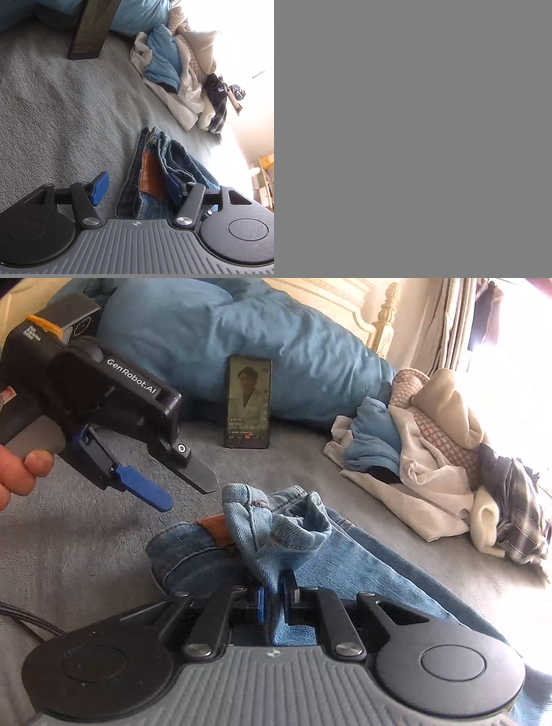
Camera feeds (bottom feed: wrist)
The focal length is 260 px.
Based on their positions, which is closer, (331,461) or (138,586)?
(138,586)

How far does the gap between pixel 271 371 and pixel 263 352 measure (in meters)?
0.039

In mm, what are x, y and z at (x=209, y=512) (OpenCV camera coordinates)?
(-66, -4, 257)

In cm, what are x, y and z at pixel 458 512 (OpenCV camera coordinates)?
(28.8, -0.5, 33.0)

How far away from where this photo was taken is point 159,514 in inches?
9.32

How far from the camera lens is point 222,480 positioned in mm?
305

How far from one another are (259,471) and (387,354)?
56.96 inches

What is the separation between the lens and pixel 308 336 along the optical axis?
0.424 meters

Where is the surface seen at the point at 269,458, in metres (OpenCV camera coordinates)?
(-0.008, -0.088, 0.389)

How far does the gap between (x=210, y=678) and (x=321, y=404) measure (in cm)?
49.9

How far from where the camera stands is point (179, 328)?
29.8 cm

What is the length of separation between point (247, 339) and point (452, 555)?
1.506 feet

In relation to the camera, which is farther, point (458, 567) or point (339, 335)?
point (339, 335)

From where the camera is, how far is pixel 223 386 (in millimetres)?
383

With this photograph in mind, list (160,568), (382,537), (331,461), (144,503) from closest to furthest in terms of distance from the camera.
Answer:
(160,568), (144,503), (382,537), (331,461)

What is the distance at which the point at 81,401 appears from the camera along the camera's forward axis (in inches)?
4.08

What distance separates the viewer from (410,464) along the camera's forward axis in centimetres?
33.7

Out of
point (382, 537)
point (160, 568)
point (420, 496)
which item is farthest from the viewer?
point (420, 496)

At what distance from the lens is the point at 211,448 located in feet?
1.262

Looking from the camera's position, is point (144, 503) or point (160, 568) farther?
point (144, 503)

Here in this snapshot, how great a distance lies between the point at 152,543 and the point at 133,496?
10.8 cm

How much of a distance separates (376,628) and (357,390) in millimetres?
535

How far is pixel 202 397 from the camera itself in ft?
1.278
